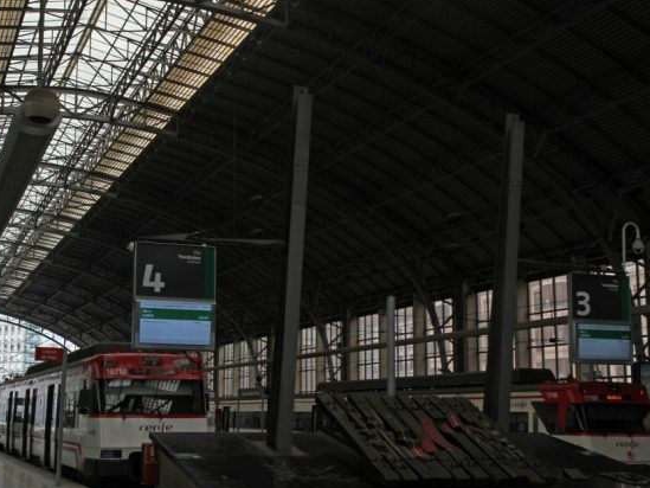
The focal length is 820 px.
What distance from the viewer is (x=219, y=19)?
96.1 ft

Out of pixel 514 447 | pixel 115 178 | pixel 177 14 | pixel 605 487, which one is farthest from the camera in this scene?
pixel 115 178

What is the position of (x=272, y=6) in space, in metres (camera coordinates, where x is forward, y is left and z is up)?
(27.96, 1.77, 8.00)

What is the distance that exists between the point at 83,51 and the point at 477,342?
2493 centimetres

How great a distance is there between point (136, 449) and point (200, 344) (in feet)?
16.4

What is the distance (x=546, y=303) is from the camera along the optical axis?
42.3 metres

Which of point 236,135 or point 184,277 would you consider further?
point 236,135

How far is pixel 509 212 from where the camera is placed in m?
16.5

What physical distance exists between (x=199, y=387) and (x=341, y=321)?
37.2 m

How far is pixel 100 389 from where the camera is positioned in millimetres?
19240

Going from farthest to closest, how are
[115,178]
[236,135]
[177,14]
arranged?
1. [115,178]
2. [236,135]
3. [177,14]

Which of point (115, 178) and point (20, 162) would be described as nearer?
point (20, 162)

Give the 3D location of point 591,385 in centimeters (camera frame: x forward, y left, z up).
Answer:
(2298, -725, -387)

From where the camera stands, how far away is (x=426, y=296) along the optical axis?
4493cm

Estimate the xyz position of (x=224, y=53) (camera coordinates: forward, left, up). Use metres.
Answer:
(31.68, 3.87, 7.29)

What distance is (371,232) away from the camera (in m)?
43.8

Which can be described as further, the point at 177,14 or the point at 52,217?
the point at 52,217

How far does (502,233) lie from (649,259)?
21.8m

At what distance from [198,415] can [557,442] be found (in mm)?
8739

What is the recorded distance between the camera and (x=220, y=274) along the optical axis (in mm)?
62184

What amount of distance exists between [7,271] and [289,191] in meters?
66.3

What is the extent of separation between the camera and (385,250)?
4447 centimetres

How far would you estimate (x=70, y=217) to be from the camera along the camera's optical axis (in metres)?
55.7
